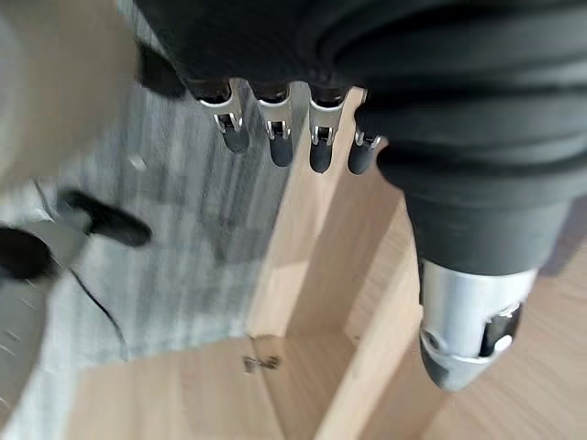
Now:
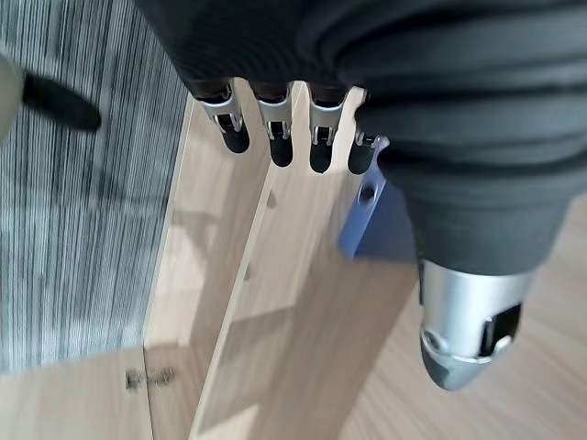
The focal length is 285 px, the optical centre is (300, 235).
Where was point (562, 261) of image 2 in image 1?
out of view
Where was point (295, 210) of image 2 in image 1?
hidden
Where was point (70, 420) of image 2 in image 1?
[207, 394]
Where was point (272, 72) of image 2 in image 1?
on the gripper
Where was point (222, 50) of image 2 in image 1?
on the gripper
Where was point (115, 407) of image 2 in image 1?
[239, 385]
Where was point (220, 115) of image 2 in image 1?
on the gripper
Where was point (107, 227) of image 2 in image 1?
[229, 236]
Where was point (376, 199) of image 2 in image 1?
hidden
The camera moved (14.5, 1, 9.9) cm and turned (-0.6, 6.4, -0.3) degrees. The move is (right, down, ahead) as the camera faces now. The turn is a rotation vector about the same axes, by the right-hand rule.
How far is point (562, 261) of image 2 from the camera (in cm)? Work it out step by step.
Match in image 1: out of view, so can't triangulate
Estimated depth ≈ 35.0 cm
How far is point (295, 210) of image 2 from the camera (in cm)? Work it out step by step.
Match in image 1: hidden, so can't triangulate
Estimated depth ≈ 28.0 cm
